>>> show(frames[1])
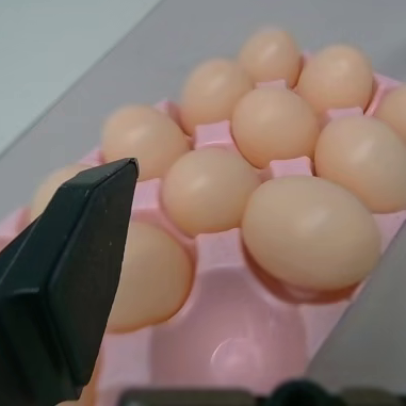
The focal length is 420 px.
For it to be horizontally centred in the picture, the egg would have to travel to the left.
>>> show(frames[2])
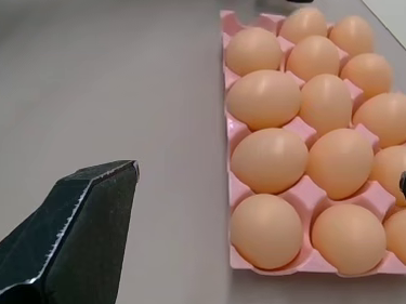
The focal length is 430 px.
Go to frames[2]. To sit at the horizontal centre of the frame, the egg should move left.
